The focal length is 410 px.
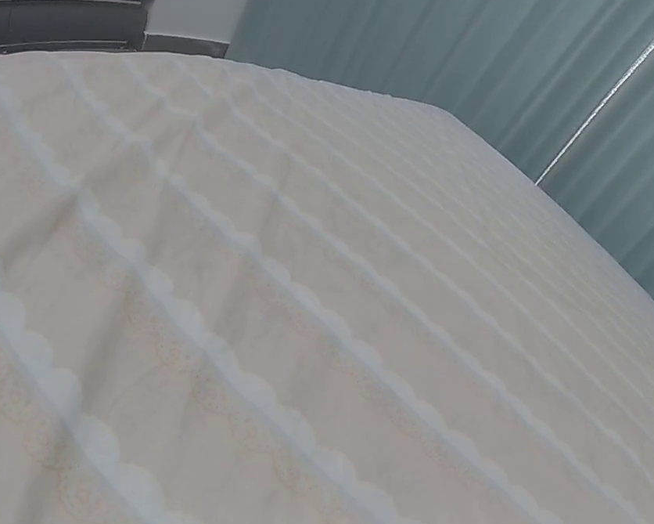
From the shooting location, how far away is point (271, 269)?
0.29m

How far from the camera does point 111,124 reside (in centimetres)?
35.4

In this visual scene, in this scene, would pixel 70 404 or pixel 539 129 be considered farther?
pixel 539 129

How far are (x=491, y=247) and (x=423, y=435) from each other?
341 millimetres

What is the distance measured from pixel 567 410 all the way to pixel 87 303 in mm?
373

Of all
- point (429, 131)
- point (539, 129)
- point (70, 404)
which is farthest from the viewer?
point (539, 129)

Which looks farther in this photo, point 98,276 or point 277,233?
point 277,233

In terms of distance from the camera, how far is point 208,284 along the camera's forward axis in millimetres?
253

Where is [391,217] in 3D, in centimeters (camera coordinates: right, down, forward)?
(6.6, -4.8, 43.0)

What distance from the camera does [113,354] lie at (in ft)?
0.63

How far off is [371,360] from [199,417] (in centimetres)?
11.7

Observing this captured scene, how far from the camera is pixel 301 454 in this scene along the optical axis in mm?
189

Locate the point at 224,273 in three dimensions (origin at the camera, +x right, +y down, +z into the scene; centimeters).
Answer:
(-6.6, 0.6, 26.6)

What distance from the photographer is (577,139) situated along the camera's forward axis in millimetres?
1280

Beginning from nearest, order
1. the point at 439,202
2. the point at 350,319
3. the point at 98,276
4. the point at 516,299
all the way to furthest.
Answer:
1. the point at 98,276
2. the point at 350,319
3. the point at 516,299
4. the point at 439,202

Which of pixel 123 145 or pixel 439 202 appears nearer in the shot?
pixel 123 145

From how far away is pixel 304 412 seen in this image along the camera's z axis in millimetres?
209

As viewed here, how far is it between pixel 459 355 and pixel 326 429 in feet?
0.46

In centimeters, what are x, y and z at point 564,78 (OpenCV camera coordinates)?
(78.8, -70.4, 128.1)

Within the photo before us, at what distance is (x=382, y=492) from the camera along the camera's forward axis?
0.609ft

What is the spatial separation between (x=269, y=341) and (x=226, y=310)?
0.03m

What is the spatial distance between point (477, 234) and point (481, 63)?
1.26 metres

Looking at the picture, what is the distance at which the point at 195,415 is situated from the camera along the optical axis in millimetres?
185
